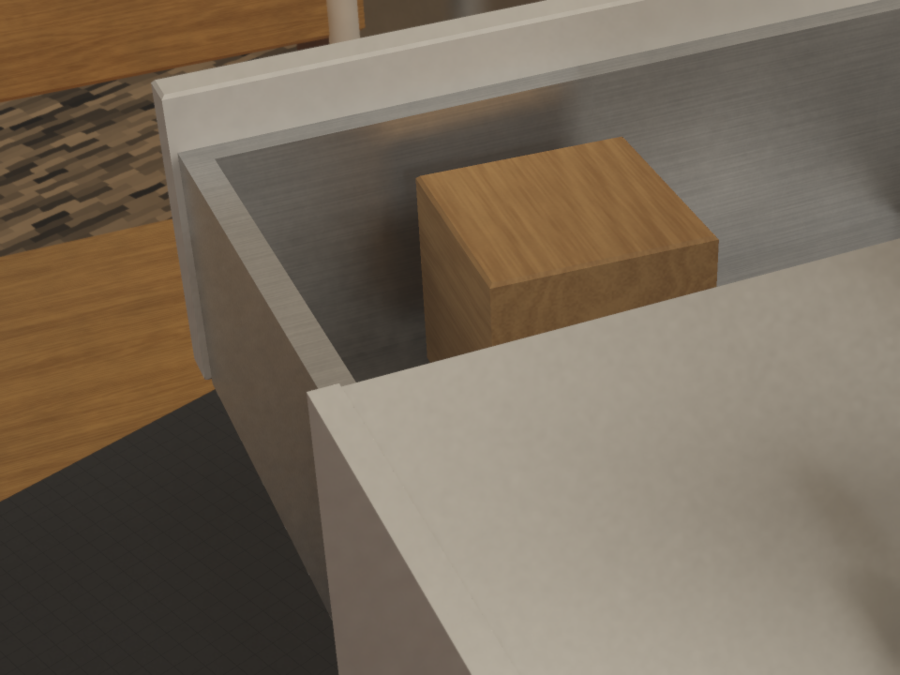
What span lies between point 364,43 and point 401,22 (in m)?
1.14

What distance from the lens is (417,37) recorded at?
0.46m

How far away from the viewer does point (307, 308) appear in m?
0.38

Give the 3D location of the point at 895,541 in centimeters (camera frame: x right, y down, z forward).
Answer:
(7.1, 3.2, 26.9)

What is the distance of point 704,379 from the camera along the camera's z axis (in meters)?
0.31

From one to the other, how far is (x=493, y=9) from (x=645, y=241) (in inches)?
42.69

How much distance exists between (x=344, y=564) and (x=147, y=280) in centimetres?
119.4

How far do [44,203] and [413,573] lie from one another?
239.5 cm

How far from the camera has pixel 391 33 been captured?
46.6cm

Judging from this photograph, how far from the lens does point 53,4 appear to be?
4.631 ft

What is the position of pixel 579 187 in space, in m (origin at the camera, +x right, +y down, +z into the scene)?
(0.034, -0.039, 0.446)

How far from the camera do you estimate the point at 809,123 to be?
1.689 feet

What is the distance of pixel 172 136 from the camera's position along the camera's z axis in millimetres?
445

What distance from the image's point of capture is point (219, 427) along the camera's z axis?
82.1 cm

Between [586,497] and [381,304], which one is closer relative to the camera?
[586,497]

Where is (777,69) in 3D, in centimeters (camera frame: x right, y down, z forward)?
(9.7, -7.9, 50.0)

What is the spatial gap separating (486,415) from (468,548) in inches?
1.42

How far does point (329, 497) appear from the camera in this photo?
1.030ft

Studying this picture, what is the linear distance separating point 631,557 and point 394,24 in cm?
136.2

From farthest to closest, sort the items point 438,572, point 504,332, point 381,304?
point 381,304 → point 504,332 → point 438,572

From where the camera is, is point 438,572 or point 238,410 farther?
point 238,410

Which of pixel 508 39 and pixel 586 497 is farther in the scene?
pixel 508 39

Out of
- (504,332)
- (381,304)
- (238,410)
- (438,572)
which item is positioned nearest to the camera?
(438,572)
